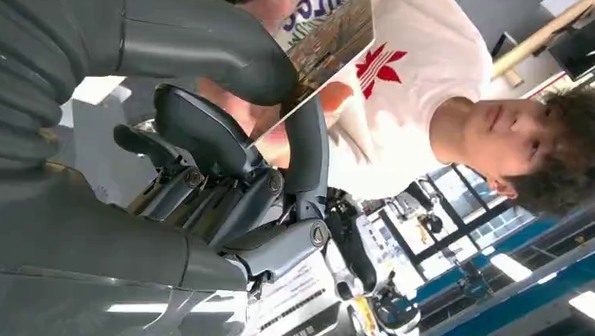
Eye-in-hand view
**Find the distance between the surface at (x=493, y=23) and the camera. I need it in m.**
Roughly 2.395 m.

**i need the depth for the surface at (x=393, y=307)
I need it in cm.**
Roughly 192.9 cm.

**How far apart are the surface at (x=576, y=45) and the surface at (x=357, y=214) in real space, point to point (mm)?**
Roughly 1944 mm.

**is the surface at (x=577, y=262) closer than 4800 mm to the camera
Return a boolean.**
True

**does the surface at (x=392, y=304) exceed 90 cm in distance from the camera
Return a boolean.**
True

